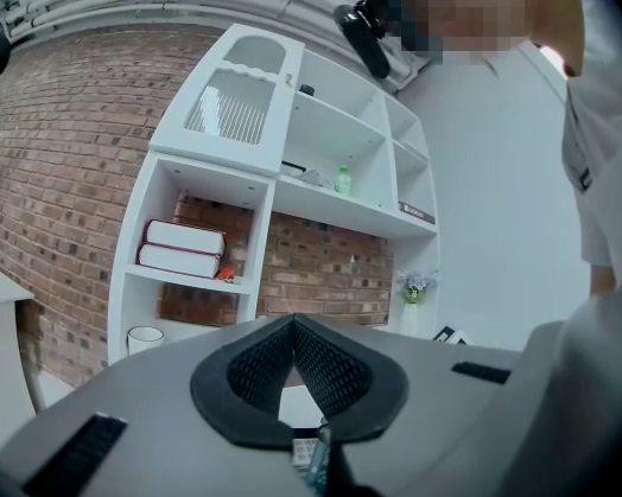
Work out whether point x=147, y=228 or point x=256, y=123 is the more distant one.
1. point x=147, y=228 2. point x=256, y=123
2
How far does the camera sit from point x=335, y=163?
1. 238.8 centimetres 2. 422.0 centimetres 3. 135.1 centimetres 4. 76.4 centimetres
4
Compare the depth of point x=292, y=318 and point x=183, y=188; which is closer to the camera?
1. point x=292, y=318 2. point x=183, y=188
1
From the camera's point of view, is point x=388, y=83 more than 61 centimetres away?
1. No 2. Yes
2
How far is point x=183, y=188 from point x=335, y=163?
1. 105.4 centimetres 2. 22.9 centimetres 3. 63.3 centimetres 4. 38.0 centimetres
3
